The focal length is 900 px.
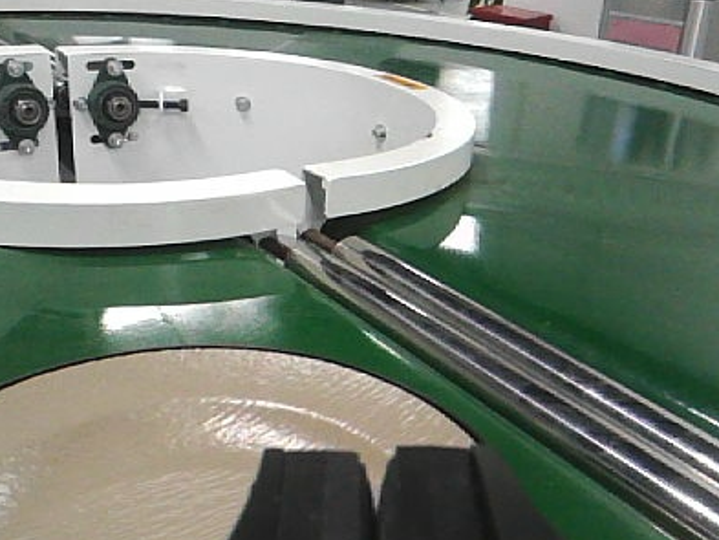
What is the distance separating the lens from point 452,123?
85.3cm

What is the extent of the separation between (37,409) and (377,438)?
0.13 m

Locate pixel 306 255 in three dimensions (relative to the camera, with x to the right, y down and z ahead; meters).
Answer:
(-0.037, -0.010, 0.636)

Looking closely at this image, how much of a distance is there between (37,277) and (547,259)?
0.35 metres

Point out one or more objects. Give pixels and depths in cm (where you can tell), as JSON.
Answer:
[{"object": "white ring", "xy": [132, 202]}, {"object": "steel rollers", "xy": [575, 412], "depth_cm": 46.6}]

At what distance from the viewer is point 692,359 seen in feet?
1.73

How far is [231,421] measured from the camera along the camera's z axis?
37.3 centimetres

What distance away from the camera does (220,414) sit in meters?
0.38

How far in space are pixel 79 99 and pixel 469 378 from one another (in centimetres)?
73.3

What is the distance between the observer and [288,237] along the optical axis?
656 mm

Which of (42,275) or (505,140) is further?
(505,140)

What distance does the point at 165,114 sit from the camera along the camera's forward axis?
1.10 metres

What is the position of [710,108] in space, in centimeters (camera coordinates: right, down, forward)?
(45.5, -20.9, 116.5)

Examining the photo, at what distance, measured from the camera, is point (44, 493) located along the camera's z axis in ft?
1.11

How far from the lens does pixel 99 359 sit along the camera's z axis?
1.255 feet

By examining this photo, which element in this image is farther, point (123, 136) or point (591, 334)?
point (123, 136)

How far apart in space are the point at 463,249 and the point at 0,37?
3.052 feet

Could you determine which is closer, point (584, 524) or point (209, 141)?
point (584, 524)
